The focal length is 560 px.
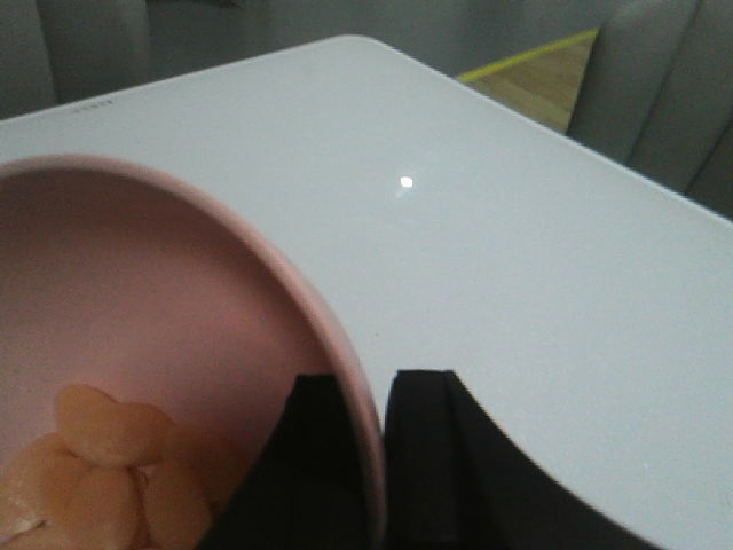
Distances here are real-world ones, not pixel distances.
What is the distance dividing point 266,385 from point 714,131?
1.053 meters

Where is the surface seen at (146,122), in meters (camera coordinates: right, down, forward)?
(-0.219, -0.141, 0.572)

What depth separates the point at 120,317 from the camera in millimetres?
151

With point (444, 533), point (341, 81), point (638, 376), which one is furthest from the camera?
point (341, 81)

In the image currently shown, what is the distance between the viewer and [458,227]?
19.82 inches

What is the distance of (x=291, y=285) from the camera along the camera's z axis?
12.3 cm

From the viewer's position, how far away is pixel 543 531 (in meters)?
0.071

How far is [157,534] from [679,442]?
33.6cm

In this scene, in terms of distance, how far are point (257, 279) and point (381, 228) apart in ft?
1.170

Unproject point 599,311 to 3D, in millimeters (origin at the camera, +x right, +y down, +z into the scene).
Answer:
(185, 38, 443)

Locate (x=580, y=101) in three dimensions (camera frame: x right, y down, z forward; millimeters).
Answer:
(384, -284, 1006)

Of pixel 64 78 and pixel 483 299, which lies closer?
pixel 483 299

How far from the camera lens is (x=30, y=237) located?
13.2 centimetres

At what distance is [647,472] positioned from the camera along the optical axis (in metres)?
0.341

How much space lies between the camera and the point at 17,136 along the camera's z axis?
0.524 meters

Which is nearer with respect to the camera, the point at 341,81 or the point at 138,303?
the point at 138,303

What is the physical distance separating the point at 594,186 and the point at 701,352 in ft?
0.712

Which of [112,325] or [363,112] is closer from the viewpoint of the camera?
[112,325]

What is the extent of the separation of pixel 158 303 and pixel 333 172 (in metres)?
0.410

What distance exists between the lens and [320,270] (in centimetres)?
43.9

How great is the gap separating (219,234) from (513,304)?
34.5 centimetres

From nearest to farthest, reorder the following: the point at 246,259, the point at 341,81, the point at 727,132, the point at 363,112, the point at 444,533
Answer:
the point at 444,533
the point at 246,259
the point at 363,112
the point at 341,81
the point at 727,132

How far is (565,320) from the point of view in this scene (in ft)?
1.413
